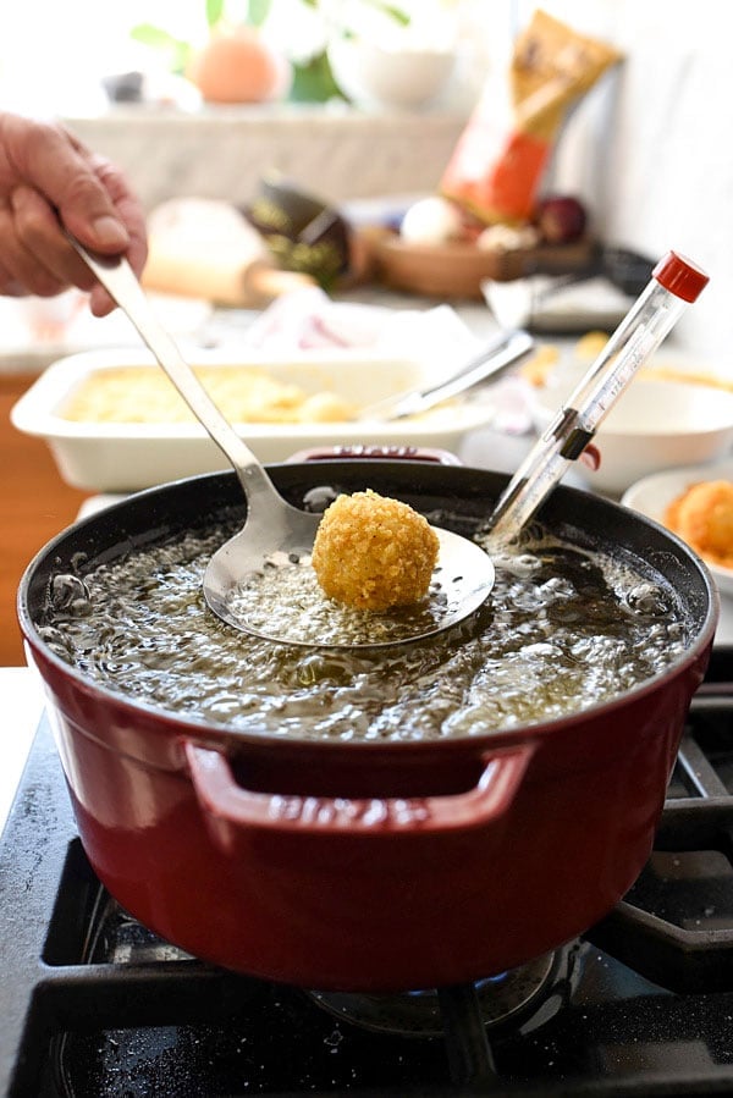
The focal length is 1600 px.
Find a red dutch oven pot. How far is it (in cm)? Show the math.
Location: (365, 807)
Opposite edges: (67, 778), (663, 783)
Span in pixels = √((663 - 67)² + (783 - 778)²) = 596 px
Physical span ≈ 19.8 cm
Depth = focal length · physical span / span in pixels = 1600 · 19.8 / 596 = 53.2 cm
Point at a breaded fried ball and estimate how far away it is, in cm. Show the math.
Location: (374, 552)
Opposite edges: (318, 530), (431, 574)
Span in pixels = √((431 - 318)² + (574 - 530)²) = 121 px
Physical span ≈ 4.9 cm
Depth = focal length · physical span / span in pixels = 1600 · 4.9 / 121 = 64.8 cm
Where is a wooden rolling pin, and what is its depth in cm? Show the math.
Location: (213, 257)
Opposite edges: (148, 230), (313, 285)
Span in pixels = √((313 - 148)² + (285 - 230)²) = 174 px
Physical span ≈ 18.5 cm
Depth = focal length · physical span / span in pixels = 1600 · 18.5 / 174 = 170.1 cm
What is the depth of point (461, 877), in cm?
52.0
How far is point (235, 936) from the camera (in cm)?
54.1
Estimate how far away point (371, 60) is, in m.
2.052
